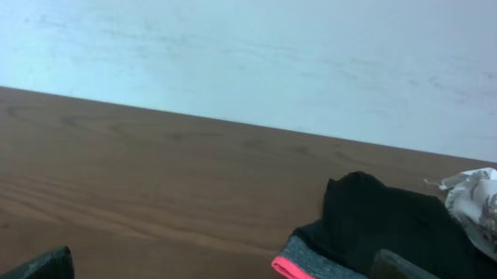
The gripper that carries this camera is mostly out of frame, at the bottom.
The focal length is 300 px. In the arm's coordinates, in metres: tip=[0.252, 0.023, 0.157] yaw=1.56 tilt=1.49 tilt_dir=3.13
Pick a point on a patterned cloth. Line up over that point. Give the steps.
Patterned cloth: at (483, 201)
Going straight down, the gripper lands: below the picture
Error right in the picture: about 0.287 m
Error up in the picture: about 0.197 m
Picture right, in the arm's axes = (cos(yaw), sin(yaw)) = (cos(1.56), sin(1.56)) = (0.011, 1.000)
Picture up, in the arm's axes = (-sin(yaw), cos(yaw)) = (-1.000, 0.011)
Move = error right * picture right + error up * picture up = 0.287 * (0.011, 1.000) + 0.197 * (-1.000, 0.011) = (-0.194, 0.289) m
Target = tip + move = (0.252, 0.023) + (-0.194, 0.289) = (0.058, 0.312) m
Distance to move = sqrt((-0.194)^2 + 0.289^2) = 0.348 m
Lined up before moving (within 0.02 m)? 0.348 >= 0.02, so no
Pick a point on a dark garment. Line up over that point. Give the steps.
Dark garment: at (378, 218)
Going straight down, the gripper lands: below the picture
Error right in the picture: about 0.181 m
Error up in the picture: about 0.196 m
Picture right, in the arm's axes = (cos(yaw), sin(yaw)) = (cos(1.56), sin(1.56)) = (0.011, 1.000)
Picture up, in the arm's axes = (-sin(yaw), cos(yaw)) = (-1.000, 0.011)
Move = error right * picture right + error up * picture up = 0.181 * (0.011, 1.000) + 0.196 * (-1.000, 0.011) = (-0.194, 0.183) m
Target = tip + move = (0.252, 0.023) + (-0.194, 0.183) = (0.058, 0.206) m
Distance to move = sqrt((-0.194)^2 + 0.183^2) = 0.267 m
Lined up before moving (within 0.02 m)? 0.267 >= 0.02, so no
